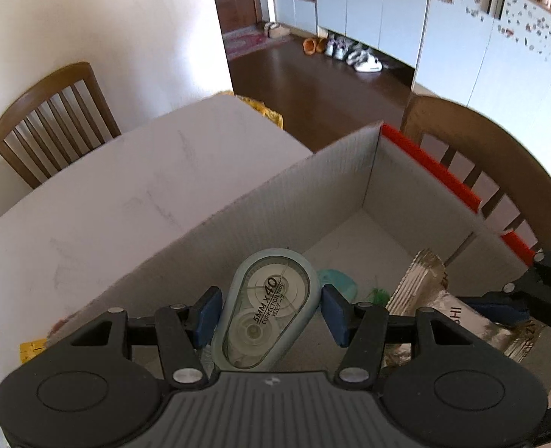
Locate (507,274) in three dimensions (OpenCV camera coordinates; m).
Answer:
(0.163, 0.036, 0.146)

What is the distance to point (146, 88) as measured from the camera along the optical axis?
0.935m

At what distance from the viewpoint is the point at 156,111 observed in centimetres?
104.0

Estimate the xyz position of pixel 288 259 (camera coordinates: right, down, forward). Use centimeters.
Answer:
(0.7, 1.9, 15.2)

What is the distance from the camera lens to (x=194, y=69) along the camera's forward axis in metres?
1.005

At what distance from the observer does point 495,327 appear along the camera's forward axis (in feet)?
0.339

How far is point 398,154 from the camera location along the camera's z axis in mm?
188

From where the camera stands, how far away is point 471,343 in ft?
0.212

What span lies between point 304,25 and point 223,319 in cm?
263.1

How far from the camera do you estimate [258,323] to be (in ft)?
0.439

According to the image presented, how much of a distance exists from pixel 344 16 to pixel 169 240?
2.157 meters

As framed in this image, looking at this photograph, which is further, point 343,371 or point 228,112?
point 228,112

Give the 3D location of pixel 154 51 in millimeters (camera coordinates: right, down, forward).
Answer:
(-451, -644, 843)

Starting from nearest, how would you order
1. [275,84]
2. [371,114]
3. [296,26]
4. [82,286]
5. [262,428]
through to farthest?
[262,428] → [82,286] → [371,114] → [275,84] → [296,26]

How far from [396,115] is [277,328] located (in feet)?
5.634

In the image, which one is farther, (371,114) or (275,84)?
(275,84)

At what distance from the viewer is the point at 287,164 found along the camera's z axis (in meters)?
0.316

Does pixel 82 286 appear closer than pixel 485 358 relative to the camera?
No

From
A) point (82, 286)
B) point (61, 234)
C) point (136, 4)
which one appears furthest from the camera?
point (136, 4)

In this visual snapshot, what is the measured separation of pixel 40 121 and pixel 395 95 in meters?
1.948

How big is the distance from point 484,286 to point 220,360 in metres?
0.198

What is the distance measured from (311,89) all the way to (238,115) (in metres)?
1.548

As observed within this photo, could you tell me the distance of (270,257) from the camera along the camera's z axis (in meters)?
0.152
